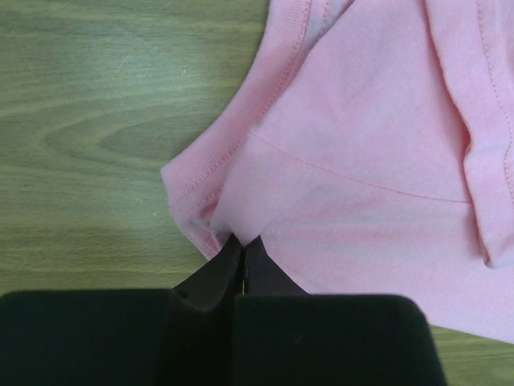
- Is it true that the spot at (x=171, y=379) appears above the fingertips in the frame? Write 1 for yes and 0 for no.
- 0.
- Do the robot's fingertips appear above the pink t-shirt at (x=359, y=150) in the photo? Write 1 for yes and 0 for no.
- 0.
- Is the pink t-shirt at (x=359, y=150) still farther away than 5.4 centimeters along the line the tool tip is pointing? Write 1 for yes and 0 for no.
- 0
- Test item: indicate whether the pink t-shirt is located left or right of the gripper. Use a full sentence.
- To grasp the pink t-shirt, the jaws have to slide right.
